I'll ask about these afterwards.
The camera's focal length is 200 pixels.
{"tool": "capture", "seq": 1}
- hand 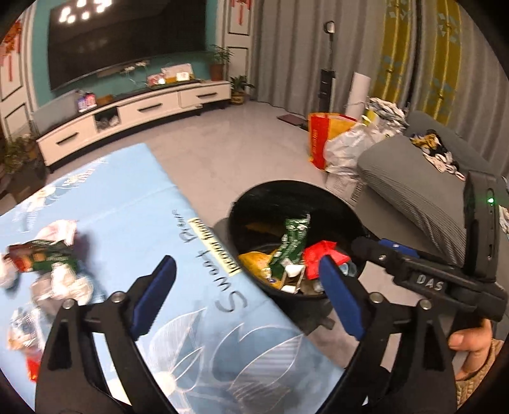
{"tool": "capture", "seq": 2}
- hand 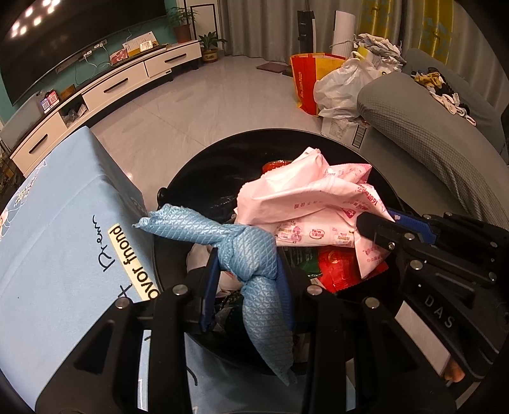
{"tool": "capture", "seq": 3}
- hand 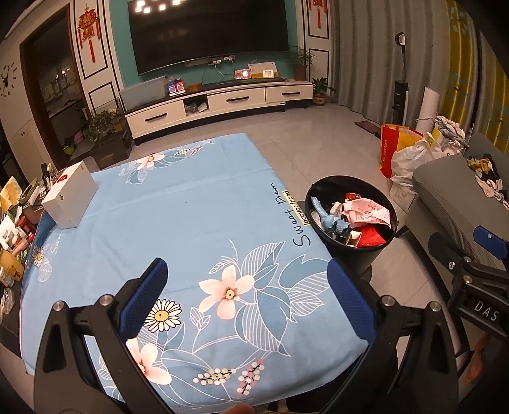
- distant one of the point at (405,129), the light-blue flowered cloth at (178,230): The point at (405,129)
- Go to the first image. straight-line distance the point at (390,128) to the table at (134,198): 129.8 centimeters
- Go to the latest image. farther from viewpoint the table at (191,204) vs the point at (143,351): The table at (191,204)
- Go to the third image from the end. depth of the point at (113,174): 36.5 centimeters
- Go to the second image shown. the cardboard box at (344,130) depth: 75.6 centimeters
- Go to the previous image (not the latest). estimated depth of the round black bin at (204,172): 19.0 centimeters
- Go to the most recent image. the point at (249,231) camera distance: 36.8 centimeters
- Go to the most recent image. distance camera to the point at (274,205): 41.1 centimeters
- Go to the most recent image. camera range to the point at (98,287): 28.4 centimeters
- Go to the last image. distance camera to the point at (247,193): 44.4 centimeters
